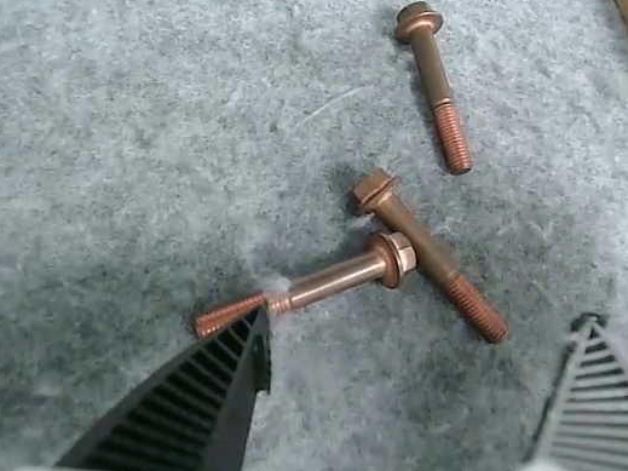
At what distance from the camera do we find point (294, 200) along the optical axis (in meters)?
0.194

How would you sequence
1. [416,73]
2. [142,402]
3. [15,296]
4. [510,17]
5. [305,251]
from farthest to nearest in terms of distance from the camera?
[510,17]
[416,73]
[305,251]
[15,296]
[142,402]

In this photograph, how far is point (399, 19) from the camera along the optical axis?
0.235m

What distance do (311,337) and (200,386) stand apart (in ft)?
0.260

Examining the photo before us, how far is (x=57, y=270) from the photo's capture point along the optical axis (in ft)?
0.526

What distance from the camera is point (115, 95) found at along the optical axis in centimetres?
18.8

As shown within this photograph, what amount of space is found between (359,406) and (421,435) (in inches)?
0.87

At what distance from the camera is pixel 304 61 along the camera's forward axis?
0.222m

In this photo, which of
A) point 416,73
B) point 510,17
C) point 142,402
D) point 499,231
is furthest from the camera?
point 510,17

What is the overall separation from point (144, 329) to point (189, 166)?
58 mm

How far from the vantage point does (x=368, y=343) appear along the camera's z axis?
18.2cm

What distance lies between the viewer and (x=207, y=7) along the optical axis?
0.715 feet

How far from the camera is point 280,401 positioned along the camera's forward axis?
6.56 inches

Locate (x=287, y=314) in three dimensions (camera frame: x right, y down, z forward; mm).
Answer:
(-9, 26, 177)

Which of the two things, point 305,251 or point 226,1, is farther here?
point 226,1

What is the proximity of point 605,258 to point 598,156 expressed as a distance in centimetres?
5.2

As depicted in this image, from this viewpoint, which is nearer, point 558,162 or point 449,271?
point 449,271

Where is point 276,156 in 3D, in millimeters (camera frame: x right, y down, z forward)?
(-14, -29, 199)

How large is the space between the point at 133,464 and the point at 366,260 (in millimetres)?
114

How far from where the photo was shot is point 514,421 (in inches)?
7.36

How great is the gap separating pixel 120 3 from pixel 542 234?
0.188 metres

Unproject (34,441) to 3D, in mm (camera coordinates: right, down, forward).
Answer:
(-73, 54, 143)

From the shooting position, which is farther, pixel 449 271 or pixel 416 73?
pixel 416 73
